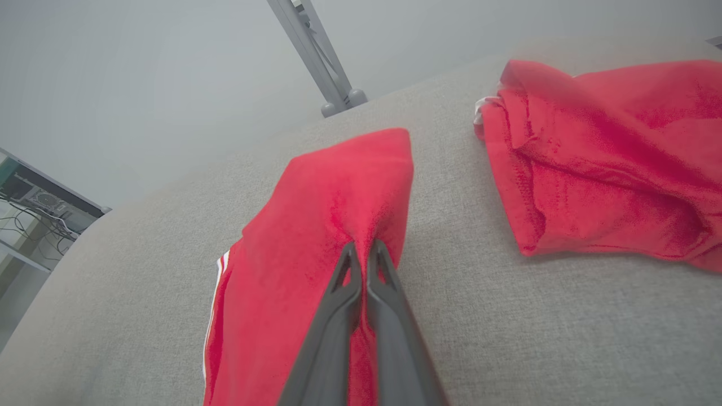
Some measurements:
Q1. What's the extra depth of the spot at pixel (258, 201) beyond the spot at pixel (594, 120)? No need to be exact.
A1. approx. 17 centimetres

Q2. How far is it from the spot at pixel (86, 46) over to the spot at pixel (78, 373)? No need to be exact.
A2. approx. 69 centimetres

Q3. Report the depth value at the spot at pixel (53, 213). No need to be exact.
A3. approx. 109 centimetres

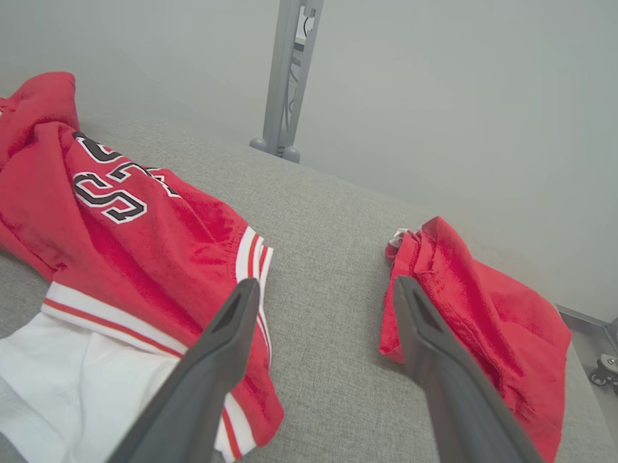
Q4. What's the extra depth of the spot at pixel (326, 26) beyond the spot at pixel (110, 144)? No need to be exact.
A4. approx. 28 centimetres

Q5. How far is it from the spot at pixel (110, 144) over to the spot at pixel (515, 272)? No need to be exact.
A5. approx. 46 centimetres

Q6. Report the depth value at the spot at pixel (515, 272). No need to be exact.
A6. approx. 37 centimetres

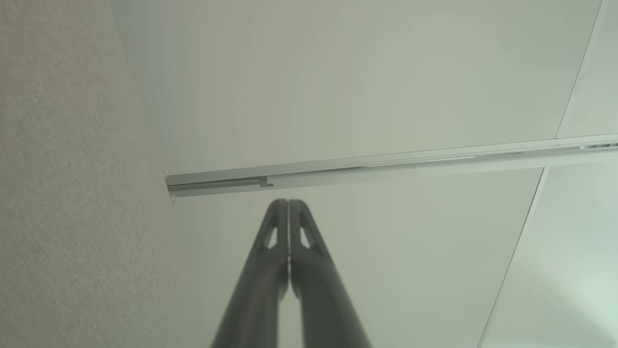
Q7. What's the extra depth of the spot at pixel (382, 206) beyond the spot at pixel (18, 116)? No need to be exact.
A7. approx. 70 centimetres

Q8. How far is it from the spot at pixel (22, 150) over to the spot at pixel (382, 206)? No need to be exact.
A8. approx. 80 centimetres

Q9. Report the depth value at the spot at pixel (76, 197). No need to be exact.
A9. approx. 22 centimetres

